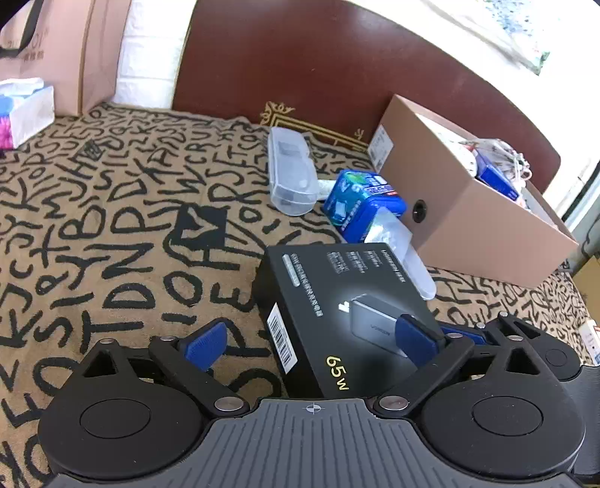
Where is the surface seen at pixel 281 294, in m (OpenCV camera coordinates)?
(-0.015, 0.019, 0.139)

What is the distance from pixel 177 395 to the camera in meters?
0.061

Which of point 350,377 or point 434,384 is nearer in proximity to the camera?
point 434,384

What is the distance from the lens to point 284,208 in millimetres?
255

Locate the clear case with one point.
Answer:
[291,172]

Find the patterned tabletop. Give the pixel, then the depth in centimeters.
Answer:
(113, 225), 18.2 centimeters

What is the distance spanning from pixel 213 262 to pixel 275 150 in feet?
0.489

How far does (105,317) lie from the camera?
13.5cm

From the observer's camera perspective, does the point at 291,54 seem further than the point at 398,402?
Yes

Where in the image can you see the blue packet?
(360,202)

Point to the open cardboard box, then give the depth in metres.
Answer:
(469, 210), 0.238 metres

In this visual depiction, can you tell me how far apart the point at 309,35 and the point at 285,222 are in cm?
30.7

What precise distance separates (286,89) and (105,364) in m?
0.434

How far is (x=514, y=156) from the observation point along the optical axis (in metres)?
0.307

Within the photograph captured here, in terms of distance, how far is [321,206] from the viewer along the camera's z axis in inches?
11.62

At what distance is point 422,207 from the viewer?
284 millimetres

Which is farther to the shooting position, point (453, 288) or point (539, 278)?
point (539, 278)

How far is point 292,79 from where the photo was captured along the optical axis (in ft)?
1.227

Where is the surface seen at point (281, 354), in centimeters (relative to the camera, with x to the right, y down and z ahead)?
(-1.7, 5.6, 15.0)

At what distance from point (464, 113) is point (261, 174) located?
1.308ft

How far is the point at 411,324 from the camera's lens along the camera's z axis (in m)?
0.113
